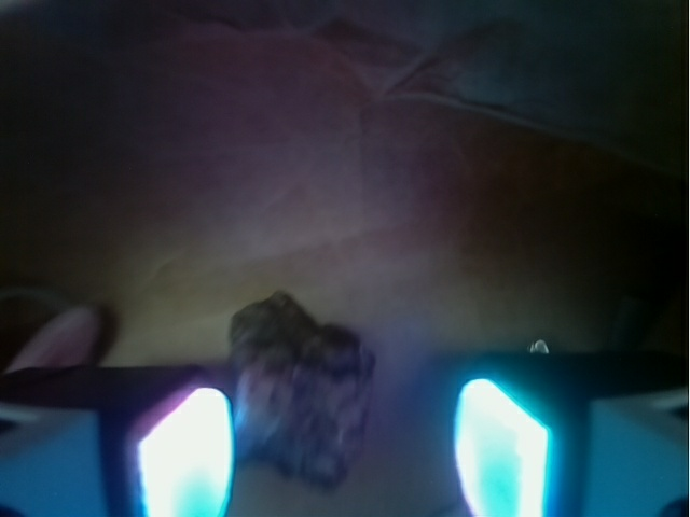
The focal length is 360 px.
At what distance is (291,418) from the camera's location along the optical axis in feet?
0.28

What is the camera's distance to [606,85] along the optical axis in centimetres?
9.1

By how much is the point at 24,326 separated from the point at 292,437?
0.08 meters

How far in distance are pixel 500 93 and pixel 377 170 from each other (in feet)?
0.13

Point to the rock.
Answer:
[304,381]

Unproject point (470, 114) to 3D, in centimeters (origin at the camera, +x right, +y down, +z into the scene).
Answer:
(3.7, -3.9, 9.1)

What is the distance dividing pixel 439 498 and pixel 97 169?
12.1cm

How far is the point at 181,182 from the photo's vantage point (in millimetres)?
91

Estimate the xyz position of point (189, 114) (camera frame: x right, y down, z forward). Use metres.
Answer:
(-0.037, -0.040, 0.092)

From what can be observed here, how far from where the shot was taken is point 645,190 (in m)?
0.09

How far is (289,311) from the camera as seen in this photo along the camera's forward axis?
0.09 m

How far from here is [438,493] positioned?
8.2 centimetres

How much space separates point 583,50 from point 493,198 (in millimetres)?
54

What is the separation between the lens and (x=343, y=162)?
0.09m

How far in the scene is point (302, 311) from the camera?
88 millimetres
